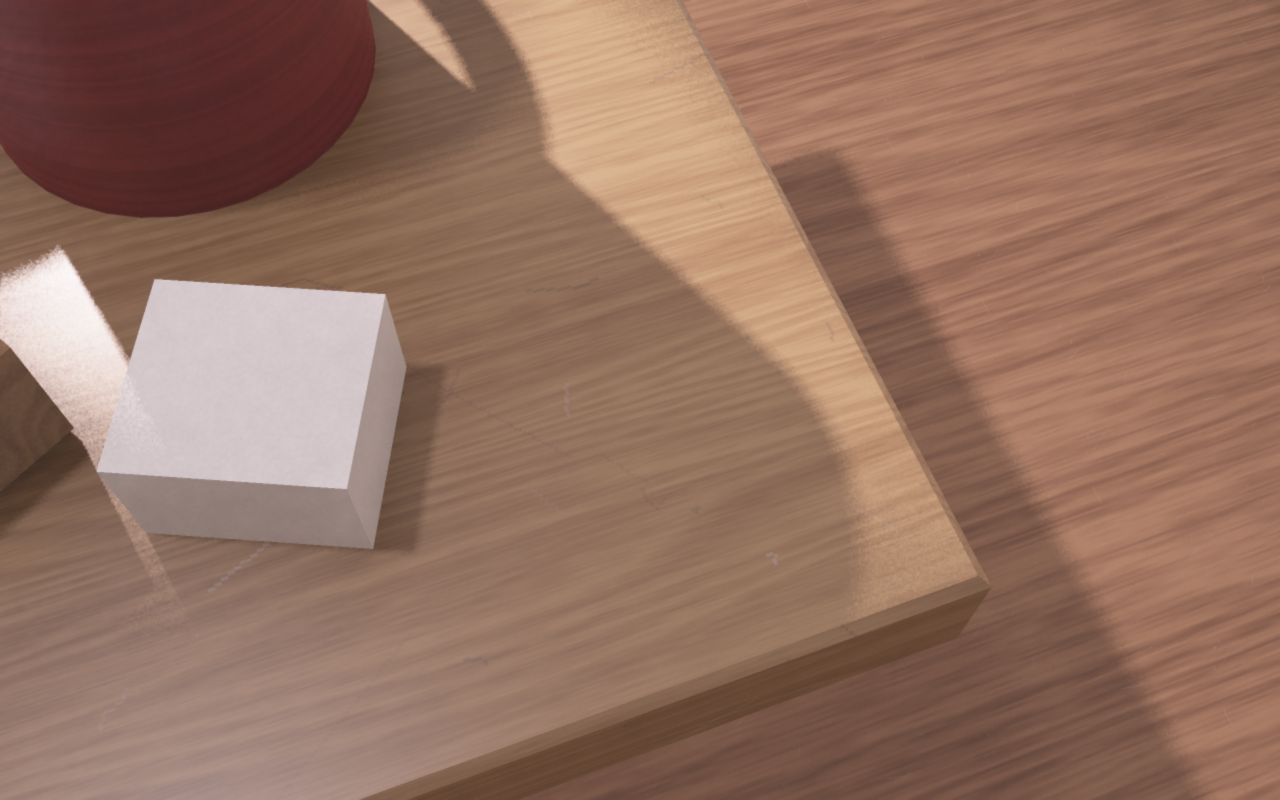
* **the surface at (815, 569) depth from viewpoint:** 21.5 centimetres.
* **real distance the block near (257, 414) to the surface at (273, 78):** 6.7 centimetres.
* **straight-line distance the surface at (539, 435) to the surface at (1018, 628):** 72.4 centimetres.
* **the block near (257, 414) depth (from camera):** 20.2 centimetres.
